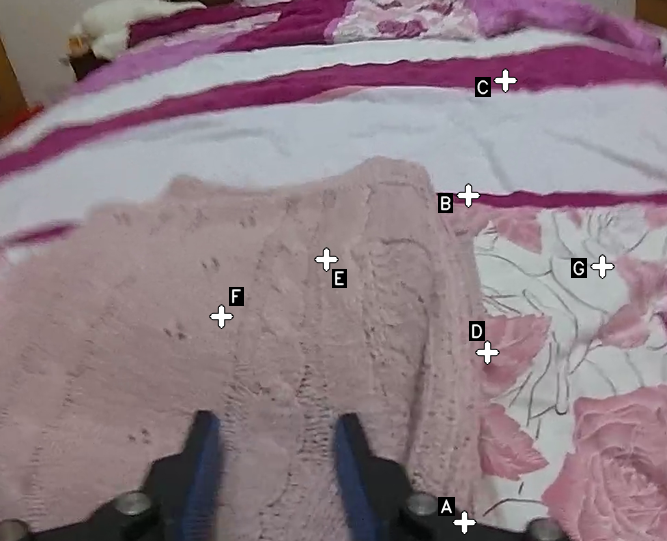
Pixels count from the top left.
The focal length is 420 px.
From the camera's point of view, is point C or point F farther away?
Point C
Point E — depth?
16.7 centimetres
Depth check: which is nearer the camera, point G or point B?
Point G
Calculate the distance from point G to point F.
19.5 centimetres
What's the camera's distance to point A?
6.8 centimetres
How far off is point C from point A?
46.4 centimetres
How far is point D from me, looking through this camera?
16.5 centimetres
